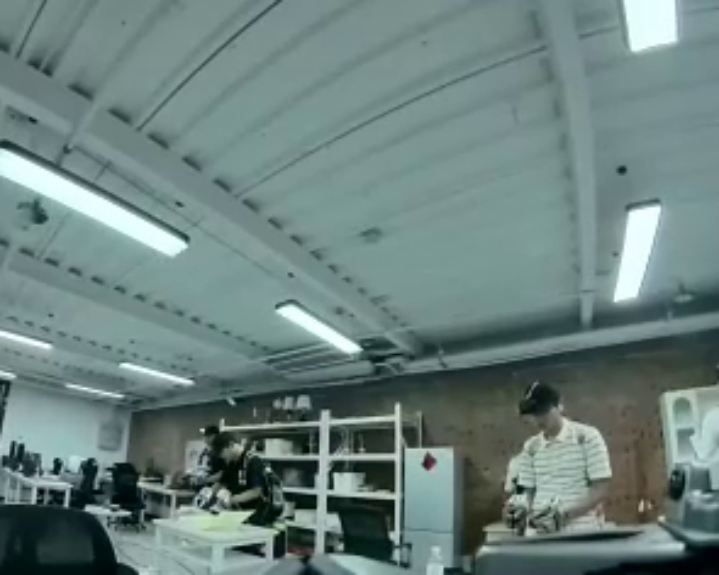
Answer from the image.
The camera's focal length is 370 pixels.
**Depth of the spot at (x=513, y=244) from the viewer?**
2932 millimeters.

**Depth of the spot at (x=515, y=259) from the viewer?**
3106 millimeters.

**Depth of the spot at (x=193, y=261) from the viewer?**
3003 millimeters.

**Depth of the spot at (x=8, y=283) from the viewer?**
2888 millimeters.

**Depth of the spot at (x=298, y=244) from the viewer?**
2857 millimeters.

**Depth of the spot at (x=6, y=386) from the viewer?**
3654 millimeters.

